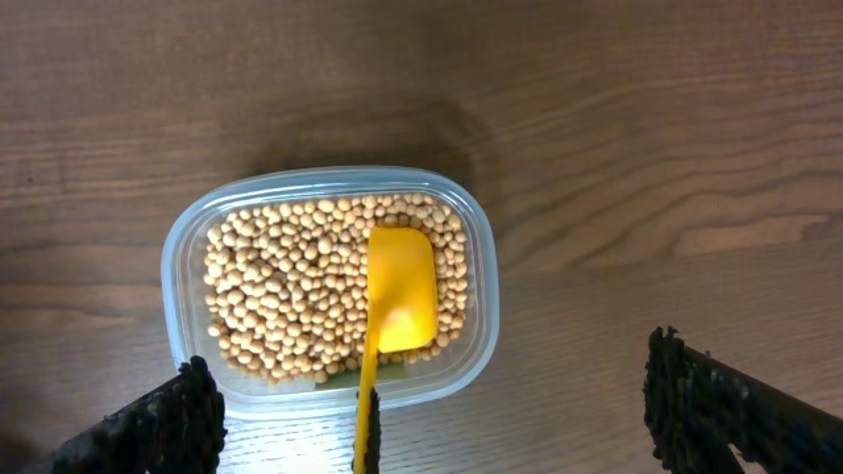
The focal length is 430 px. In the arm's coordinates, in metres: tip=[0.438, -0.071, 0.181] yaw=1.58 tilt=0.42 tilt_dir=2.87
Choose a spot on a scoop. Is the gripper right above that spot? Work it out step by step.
Scoop: pixel (402, 271)
Going straight down, the gripper lands at: (389, 301)
Offset right in the image ≈ 0.006 m
Offset up in the image ≈ 0.015 m
Image right, in the arm's axes = (cos(yaw), sin(yaw)) = (cos(1.58), sin(1.58)) = (-0.009, 1.000)
Image up, in the arm's axes = (-sin(yaw), cos(yaw)) = (-1.000, -0.009)
Move = offset right · image right + offset up · image up = 0.006 · (-0.009, 1.000) + 0.015 · (-1.000, -0.009) = (-0.015, 0.006) m
Goal = tip + move = (0.438, -0.071) + (-0.015, 0.006) = (0.423, -0.065) m
Distance to move = √((-0.015)² + 0.006²) = 0.016 m
Lined up (within 0.02 m)? 0.016 < 0.02, so yes
